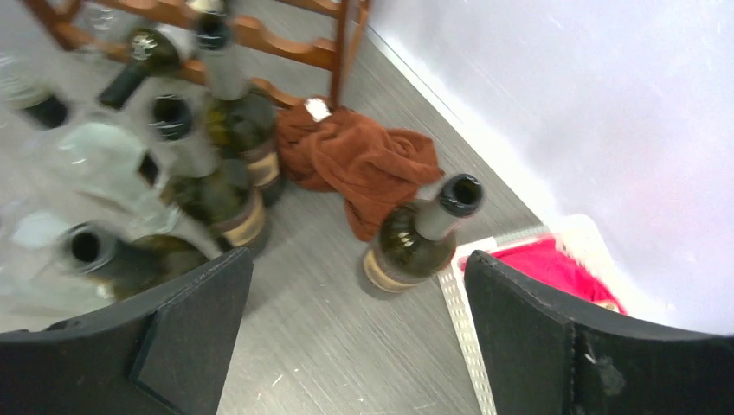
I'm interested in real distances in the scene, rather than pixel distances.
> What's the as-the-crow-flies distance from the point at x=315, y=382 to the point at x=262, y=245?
7.2 in
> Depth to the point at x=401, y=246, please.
12.7 in
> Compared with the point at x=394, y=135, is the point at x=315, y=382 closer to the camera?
yes
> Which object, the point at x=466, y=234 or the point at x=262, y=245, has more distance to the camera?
the point at x=466, y=234
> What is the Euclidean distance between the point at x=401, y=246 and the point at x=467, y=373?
10.3 in
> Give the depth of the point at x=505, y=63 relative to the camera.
19.7 in
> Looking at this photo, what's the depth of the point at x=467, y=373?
19.0 in
